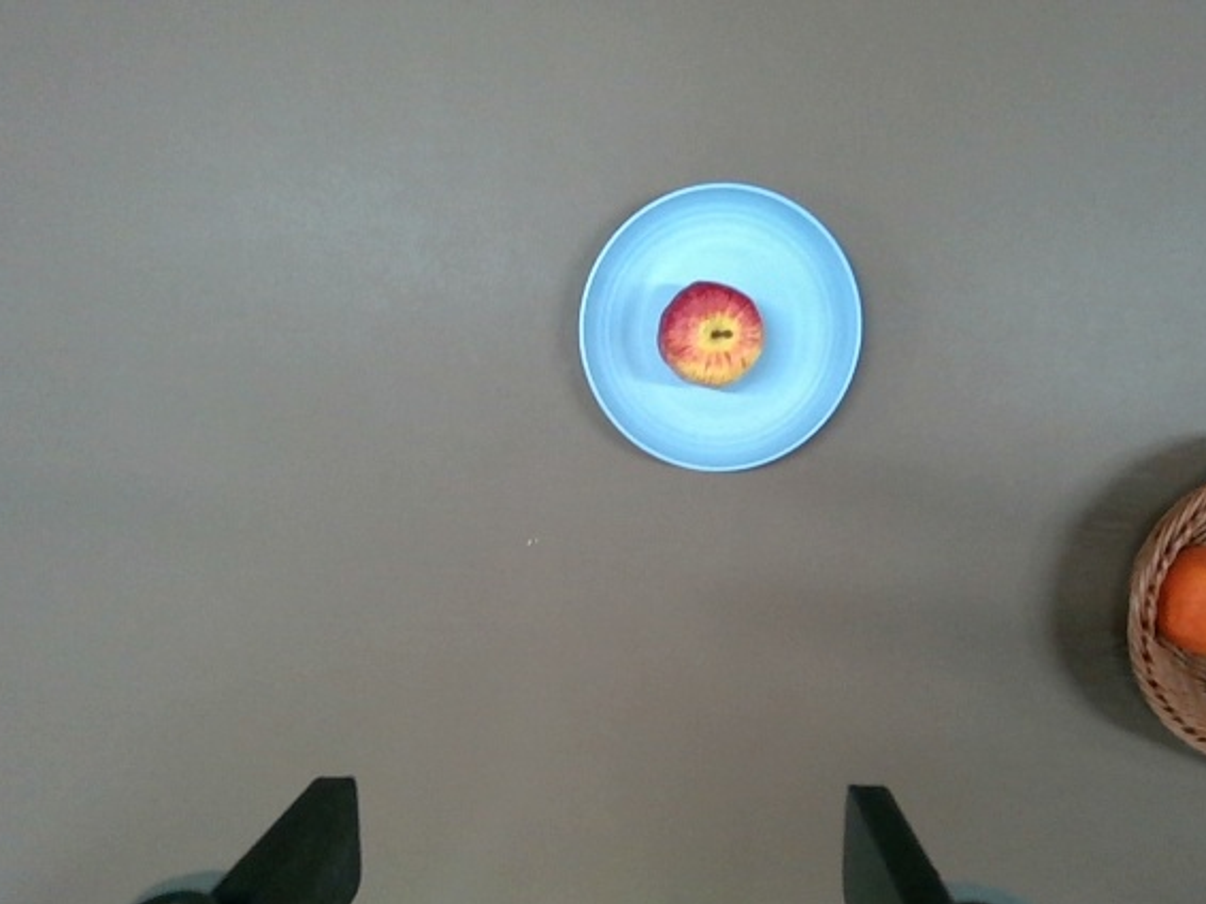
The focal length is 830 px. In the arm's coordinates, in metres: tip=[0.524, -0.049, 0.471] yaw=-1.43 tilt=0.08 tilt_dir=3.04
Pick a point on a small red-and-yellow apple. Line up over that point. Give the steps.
Small red-and-yellow apple: pixel (712, 335)
Going straight down, the gripper lands at: (653, 498)
Offset right in the picture: about 0.042 m
Offset up in the picture: about 0.117 m
Picture right, in the arm's axes = (cos(yaw), sin(yaw)) = (cos(-1.43), sin(-1.43)) = (0.140, -0.990)
Picture up, in the arm's axes = (-sin(yaw), cos(yaw)) = (0.990, 0.140)
Move = offset right * picture right + offset up * picture up = 0.042 * (0.140, -0.990) + 0.117 * (0.990, 0.140) = (0.122, -0.025) m
Target = tip + move = (0.524, -0.049) + (0.122, -0.025) = (0.646, -0.074) m
Length of the move = sqrt(0.122^2 + (-0.025)^2) = 0.125 m
Already lined up (within 0.02 m)? 0.125 >= 0.02, so no
